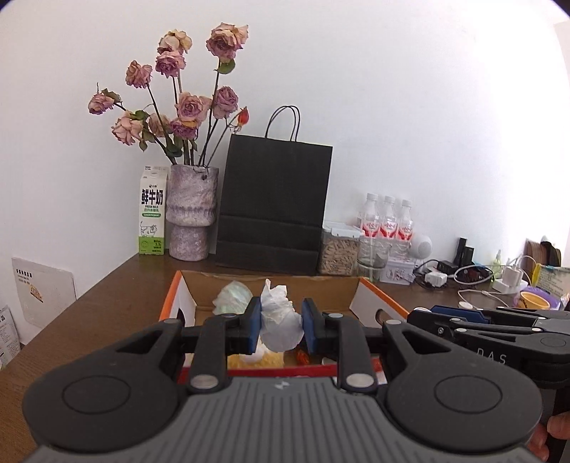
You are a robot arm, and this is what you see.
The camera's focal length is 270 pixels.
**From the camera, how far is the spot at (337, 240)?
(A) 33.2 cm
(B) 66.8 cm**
B

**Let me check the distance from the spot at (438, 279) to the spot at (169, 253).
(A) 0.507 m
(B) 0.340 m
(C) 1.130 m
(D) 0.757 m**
D

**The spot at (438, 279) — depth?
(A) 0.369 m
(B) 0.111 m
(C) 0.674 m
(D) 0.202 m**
C

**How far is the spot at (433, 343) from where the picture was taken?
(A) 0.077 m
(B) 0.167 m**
A

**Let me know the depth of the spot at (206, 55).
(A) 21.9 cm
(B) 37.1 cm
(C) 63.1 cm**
C

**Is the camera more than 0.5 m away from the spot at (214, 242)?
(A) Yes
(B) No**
A

